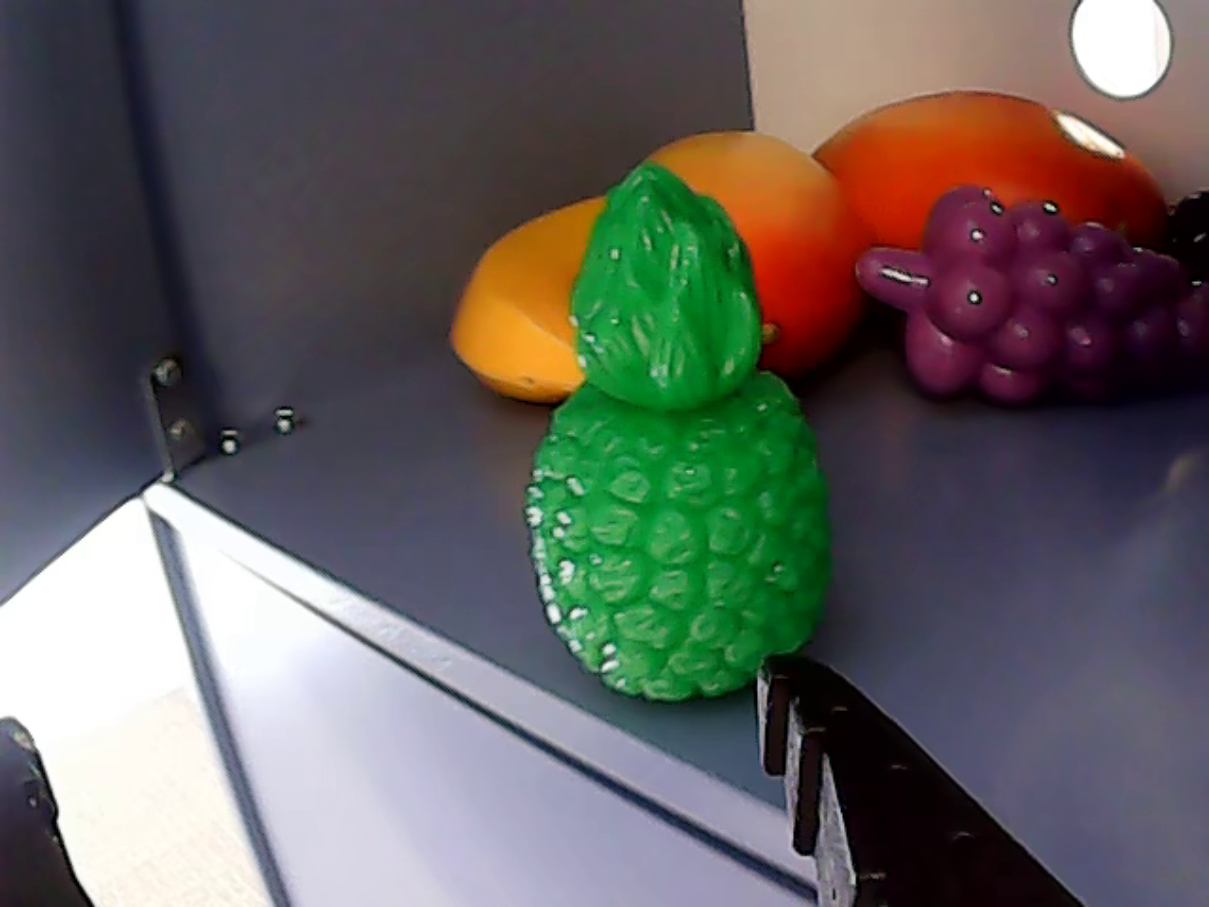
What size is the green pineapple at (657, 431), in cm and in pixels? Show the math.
Real span ≈ 6.7 cm
Endpoints: (605, 197), (718, 697)
Apparent span = sqrt((718 - 605)^2 + (697 - 197)^2) = 513 px
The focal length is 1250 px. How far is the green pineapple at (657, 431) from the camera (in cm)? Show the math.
Distance from the camera = focal length * real span / apparent span = 1250 * 6.7 / 513 = 16.3 cm
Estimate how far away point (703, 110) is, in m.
0.40
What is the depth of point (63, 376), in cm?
28.1
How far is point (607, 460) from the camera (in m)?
0.16
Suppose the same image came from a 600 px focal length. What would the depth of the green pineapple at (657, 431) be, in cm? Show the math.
Distance from the camera = focal length * real span / apparent span = 600 * 6.7 / 513 = 7.8 cm
